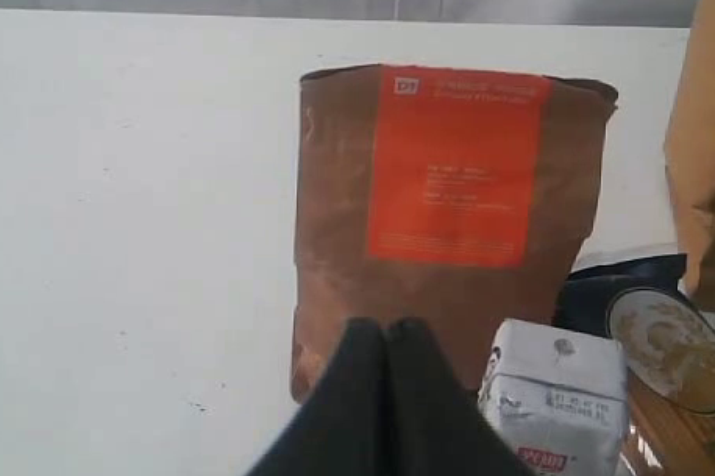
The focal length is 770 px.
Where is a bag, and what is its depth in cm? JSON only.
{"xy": [448, 181], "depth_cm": 30.8}
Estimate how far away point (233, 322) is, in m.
0.410
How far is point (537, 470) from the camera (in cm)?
26.4
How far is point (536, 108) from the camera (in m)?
0.299
